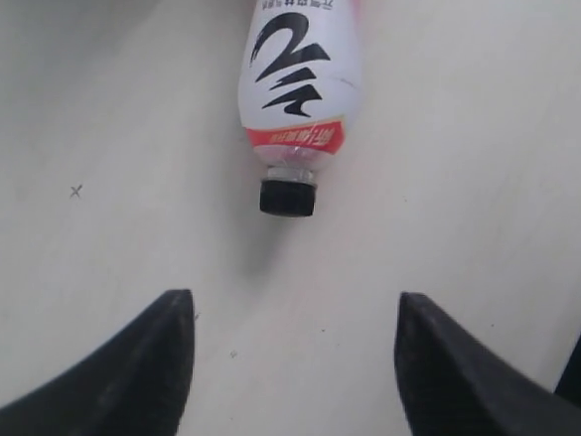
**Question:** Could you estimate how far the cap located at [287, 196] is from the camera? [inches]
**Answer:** about 10.1 in

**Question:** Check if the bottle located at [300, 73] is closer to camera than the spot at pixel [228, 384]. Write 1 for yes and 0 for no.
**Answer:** 1

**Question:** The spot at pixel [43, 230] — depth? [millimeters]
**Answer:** about 298 mm

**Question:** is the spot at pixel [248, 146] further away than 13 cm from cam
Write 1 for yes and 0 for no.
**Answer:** 1

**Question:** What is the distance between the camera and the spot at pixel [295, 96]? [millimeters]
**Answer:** about 237 mm

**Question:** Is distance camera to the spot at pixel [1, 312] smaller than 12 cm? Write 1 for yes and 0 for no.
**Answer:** 0

